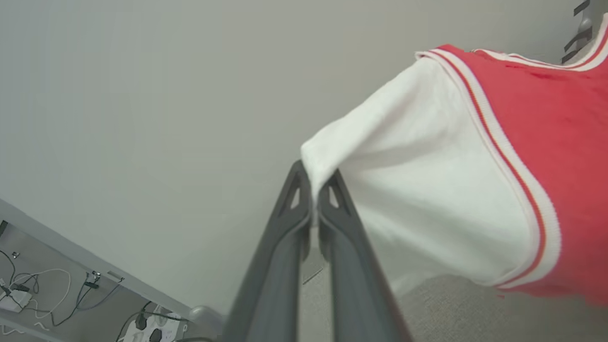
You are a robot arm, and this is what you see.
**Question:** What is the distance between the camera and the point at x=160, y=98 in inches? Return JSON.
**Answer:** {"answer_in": 17.1}

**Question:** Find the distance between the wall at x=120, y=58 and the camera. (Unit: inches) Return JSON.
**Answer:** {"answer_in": 15.3}

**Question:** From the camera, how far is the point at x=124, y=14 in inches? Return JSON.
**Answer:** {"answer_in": 14.4}

